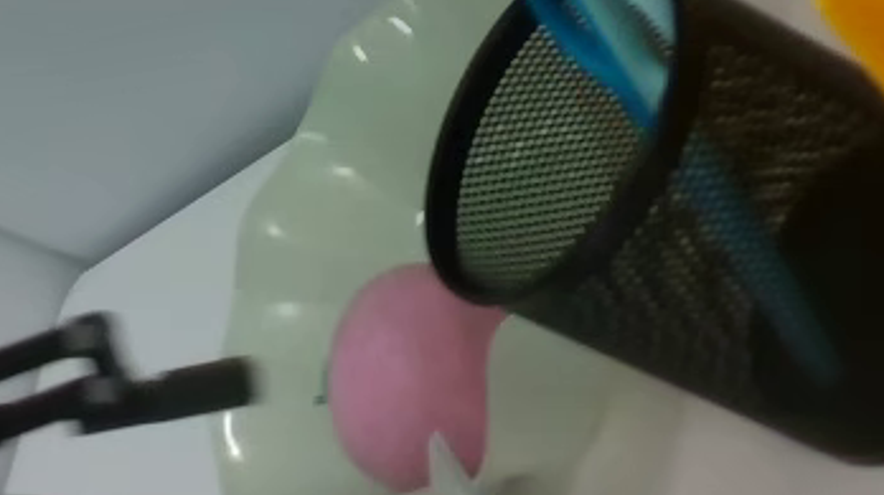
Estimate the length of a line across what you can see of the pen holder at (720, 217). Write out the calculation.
Physical size ≈ 7.6 cm
Opposite edges: (671, 385), (817, 44)
Apparent size = √((817 − 671)² + (385 − 44)²) = 371 px
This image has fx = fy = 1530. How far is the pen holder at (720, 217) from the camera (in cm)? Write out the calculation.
Depth = focal length × physical size ÷ apparent size = 1530 × 7.6 ÷ 371 = 31.3 cm
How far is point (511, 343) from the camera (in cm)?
37.6
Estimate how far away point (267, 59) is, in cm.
69.3
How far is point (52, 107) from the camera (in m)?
0.781
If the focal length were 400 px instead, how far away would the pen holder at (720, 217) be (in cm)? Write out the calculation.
Depth = focal length × physical size ÷ apparent size = 400 × 7.6 ÷ 371 = 8.2 cm
